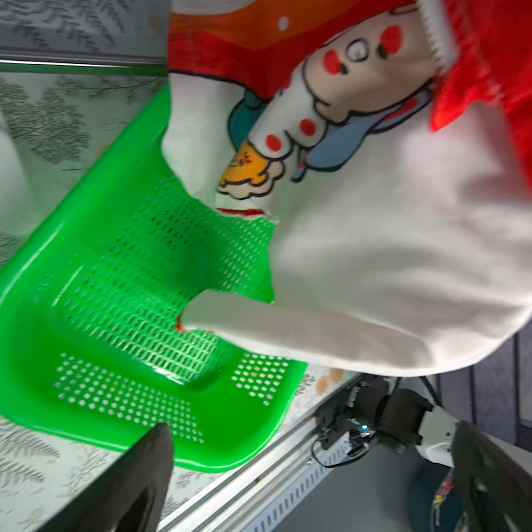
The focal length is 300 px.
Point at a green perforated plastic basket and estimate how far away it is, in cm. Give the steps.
Pixel: (81, 359)
Edges: (46, 219), (278, 424)
Size in pixels = sqrt((278 - 46)^2 + (424 - 219)^2) = 310 px
Physical size ≈ 27.2 cm
Distance = focal length * physical size / size in pixels = 300 * 27.2 / 310 = 26.3 cm
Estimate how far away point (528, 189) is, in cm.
12.1
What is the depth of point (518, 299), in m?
0.138
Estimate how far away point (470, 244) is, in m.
0.141
